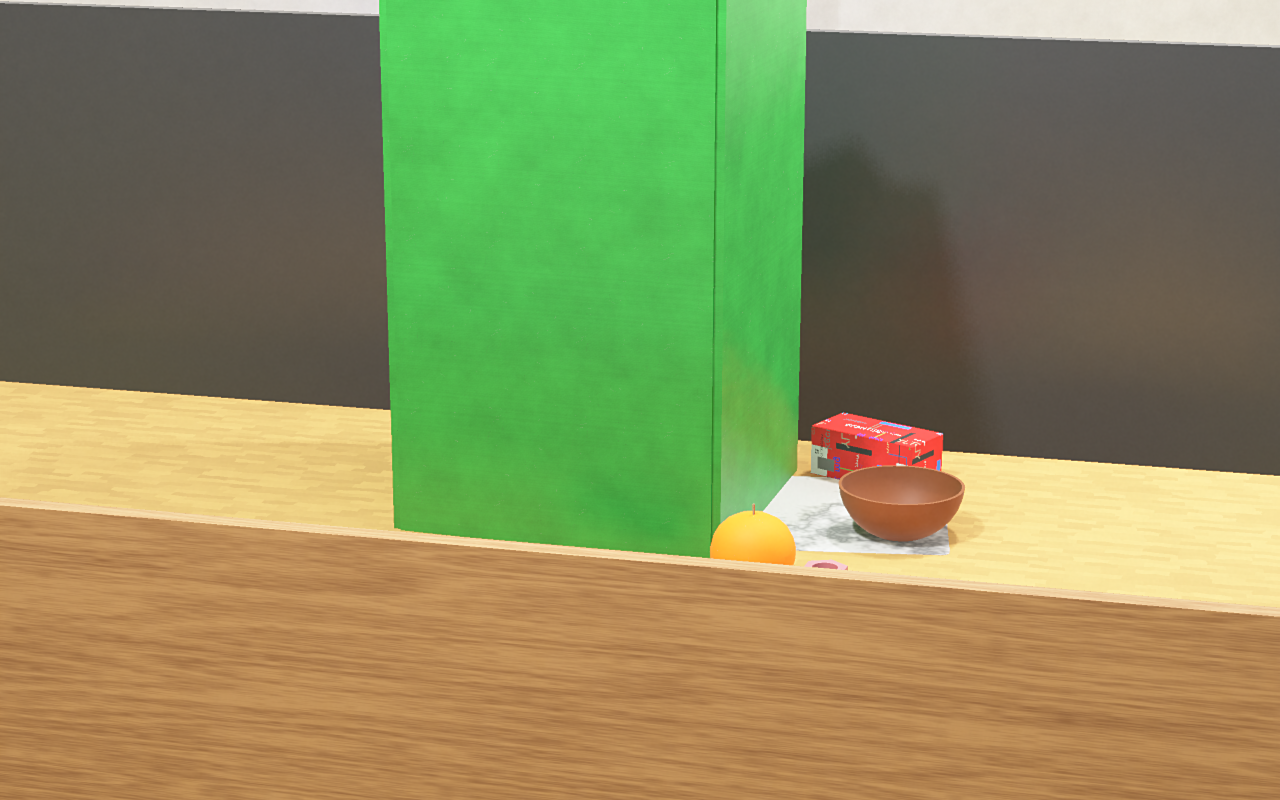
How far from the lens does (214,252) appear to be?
10.315ft

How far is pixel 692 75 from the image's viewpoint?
7.354 ft

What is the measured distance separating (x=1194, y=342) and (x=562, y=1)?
3.258ft

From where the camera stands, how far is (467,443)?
2.41 metres

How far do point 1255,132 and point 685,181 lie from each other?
0.84 meters

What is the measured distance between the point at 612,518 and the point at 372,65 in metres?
0.88

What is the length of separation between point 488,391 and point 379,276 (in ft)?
2.44

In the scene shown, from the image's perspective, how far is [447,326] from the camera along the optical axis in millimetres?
2385

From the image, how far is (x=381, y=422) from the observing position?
2.82m

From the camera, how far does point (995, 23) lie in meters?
4.79

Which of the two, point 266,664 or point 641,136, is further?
point 641,136

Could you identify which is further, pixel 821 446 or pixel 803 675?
pixel 821 446

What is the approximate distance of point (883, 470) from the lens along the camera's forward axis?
250.1 centimetres

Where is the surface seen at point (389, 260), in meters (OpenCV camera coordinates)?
(-0.245, -0.137, 2.389)

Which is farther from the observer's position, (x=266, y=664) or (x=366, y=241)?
(x=366, y=241)

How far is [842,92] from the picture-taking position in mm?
2889

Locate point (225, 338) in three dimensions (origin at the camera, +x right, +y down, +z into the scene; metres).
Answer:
(-0.539, -0.080, 3.174)
